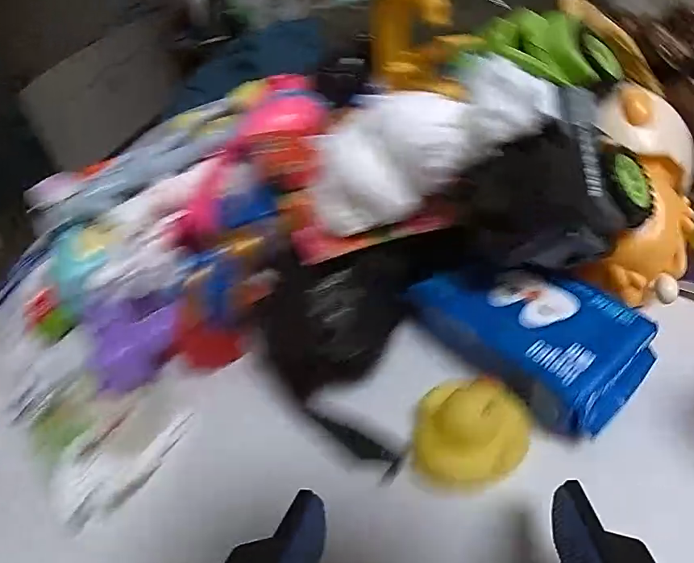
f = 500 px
deeper of the spot at 501,532 and the blue carton seen at 546,325:
the blue carton seen at 546,325
estimated 3D distance, the blue carton seen at 546,325 to the yellow rubber duck seen at 470,433:
4.2 cm
the yellow rubber duck seen at 470,433 depth value:
13.4 cm
the spot at 297,258 vs the spot at 587,502 nearer:
the spot at 587,502
the spot at 459,382 z distance from camera:
16.8 cm
